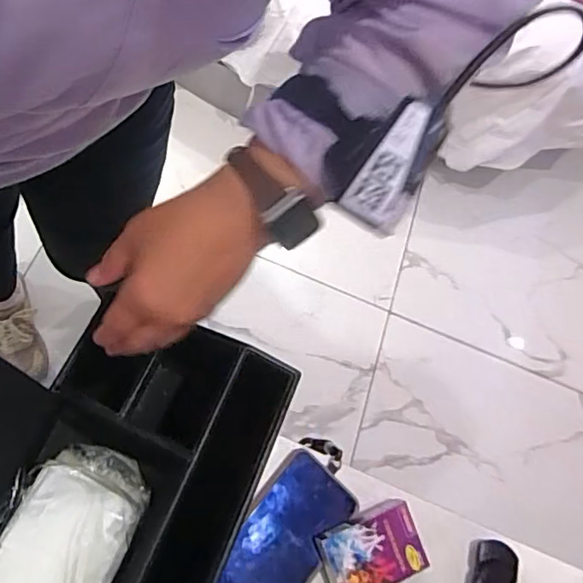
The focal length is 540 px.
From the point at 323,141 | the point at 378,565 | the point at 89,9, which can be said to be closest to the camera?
the point at 89,9

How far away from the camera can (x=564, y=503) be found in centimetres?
131.7

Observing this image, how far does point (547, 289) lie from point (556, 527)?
0.562 meters

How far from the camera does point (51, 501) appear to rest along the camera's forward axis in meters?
0.403

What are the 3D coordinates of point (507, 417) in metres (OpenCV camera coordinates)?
(0.444, 0.261, 1.372)

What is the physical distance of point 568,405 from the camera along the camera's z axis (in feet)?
4.587

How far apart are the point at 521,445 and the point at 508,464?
53 mm

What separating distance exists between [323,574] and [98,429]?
0.236 meters

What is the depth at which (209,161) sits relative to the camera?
1387mm

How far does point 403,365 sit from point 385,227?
1052mm

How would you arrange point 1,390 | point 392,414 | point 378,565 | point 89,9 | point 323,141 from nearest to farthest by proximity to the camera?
1. point 89,9
2. point 323,141
3. point 1,390
4. point 378,565
5. point 392,414

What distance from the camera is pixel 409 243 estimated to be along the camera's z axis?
1.449 m

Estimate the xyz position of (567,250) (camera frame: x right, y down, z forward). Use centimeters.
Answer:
(69.9, -13.0, 163.8)

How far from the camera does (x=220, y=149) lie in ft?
4.566

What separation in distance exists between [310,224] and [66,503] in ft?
0.912

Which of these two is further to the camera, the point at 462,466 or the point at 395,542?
the point at 462,466

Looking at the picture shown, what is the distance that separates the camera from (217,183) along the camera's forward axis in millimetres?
324

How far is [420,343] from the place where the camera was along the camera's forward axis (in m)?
1.359

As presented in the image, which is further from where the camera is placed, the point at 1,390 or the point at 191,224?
the point at 1,390

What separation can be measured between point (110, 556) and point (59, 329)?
78.4cm

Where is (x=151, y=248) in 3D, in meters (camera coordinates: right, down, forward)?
(-0.089, -0.028, 0.327)

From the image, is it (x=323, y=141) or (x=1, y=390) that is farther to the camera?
(x=1, y=390)

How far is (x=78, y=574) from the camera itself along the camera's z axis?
0.400 m
